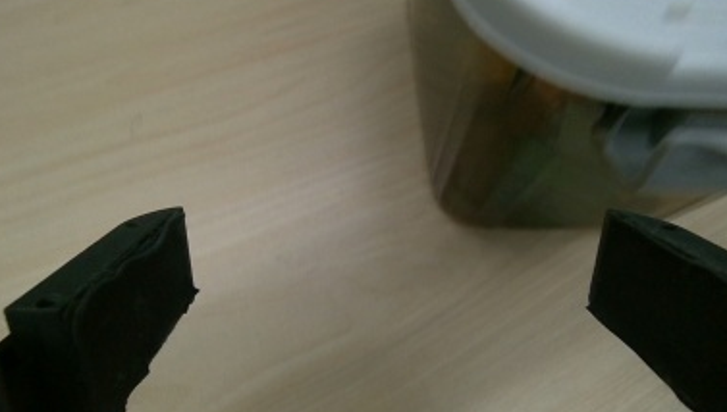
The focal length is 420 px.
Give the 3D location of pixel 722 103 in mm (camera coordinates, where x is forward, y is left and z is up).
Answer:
(95, -81, 23)

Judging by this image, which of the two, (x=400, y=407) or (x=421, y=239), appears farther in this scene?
(x=421, y=239)

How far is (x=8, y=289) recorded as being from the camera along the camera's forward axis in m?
0.177

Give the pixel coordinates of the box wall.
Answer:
(513, 153)

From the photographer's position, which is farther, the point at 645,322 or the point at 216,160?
the point at 216,160

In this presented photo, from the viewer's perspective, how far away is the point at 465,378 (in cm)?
17.9

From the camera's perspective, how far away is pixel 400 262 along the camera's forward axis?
20.0 cm

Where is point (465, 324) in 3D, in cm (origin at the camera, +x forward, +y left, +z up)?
(18.9, -4.6, -5.3)

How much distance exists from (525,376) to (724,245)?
131 mm

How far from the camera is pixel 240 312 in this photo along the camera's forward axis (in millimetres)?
181

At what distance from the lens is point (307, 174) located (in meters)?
0.216

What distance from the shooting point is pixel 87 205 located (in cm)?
19.8

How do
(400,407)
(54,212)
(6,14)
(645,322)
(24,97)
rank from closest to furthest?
(645,322)
(400,407)
(54,212)
(24,97)
(6,14)

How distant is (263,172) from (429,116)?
0.096m

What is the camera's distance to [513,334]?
189mm

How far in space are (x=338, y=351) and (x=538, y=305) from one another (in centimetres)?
9.5

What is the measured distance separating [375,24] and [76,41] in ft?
0.610

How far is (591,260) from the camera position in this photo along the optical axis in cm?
20.8

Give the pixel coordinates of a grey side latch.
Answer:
(675,149)
